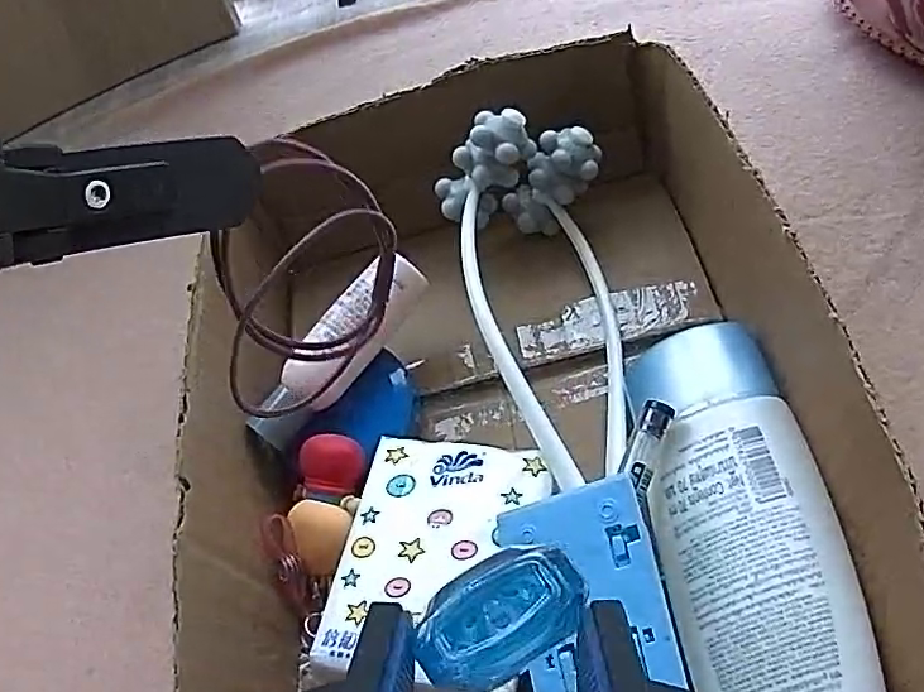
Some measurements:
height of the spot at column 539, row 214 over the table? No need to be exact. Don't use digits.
two centimetres
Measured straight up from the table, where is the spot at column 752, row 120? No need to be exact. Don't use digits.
zero centimetres
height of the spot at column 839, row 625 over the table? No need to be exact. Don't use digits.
four centimetres
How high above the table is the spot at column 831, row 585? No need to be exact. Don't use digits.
four centimetres
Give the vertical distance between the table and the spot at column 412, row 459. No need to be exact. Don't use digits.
three centimetres
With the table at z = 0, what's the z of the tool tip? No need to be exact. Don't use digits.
nine centimetres
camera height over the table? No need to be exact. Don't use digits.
twenty-two centimetres
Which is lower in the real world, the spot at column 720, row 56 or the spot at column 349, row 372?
the spot at column 720, row 56
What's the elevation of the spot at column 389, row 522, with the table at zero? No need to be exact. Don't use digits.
three centimetres
